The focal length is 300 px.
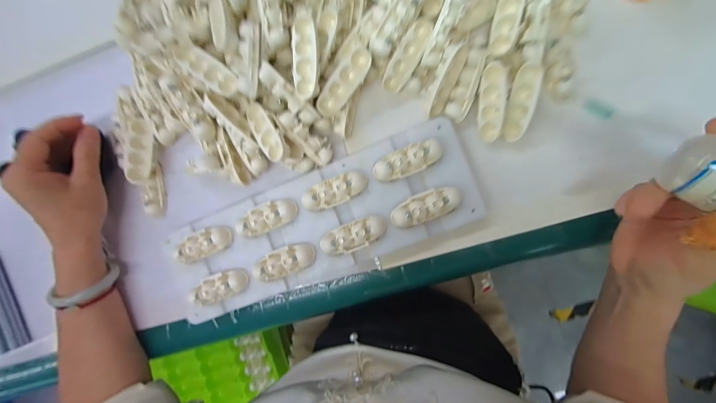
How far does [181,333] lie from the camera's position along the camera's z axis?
34.5cm

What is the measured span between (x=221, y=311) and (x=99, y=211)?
0.159 meters

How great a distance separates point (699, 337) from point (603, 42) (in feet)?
4.169

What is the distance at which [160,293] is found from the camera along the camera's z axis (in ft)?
1.119

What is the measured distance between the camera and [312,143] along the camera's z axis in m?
0.285

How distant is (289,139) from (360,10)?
13.0cm

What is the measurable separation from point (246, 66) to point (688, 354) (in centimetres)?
157.6

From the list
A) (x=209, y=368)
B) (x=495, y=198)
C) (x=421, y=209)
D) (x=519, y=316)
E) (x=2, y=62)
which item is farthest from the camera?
(x=519, y=316)

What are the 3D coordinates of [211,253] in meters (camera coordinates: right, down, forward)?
(-0.146, 0.052, 0.302)

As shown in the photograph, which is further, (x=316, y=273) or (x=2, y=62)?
(x=2, y=62)

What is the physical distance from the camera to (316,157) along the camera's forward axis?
0.949ft

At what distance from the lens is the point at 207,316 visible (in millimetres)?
313

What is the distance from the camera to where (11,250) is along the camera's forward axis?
37.1 centimetres

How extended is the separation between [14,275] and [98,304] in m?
0.161

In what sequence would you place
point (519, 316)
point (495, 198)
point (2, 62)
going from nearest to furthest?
point (495, 198), point (2, 62), point (519, 316)

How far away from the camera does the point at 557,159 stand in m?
0.281

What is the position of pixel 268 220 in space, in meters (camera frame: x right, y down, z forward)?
(-0.084, 0.018, 0.287)

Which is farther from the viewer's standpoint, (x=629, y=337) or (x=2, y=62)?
(x=2, y=62)

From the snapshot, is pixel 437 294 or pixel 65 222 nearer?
pixel 65 222

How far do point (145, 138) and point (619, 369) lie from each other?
51.6 centimetres

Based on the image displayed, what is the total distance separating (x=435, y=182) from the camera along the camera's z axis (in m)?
0.279

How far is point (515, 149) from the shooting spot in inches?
11.20

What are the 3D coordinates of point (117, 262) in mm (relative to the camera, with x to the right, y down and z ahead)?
(-275, 69, 345)
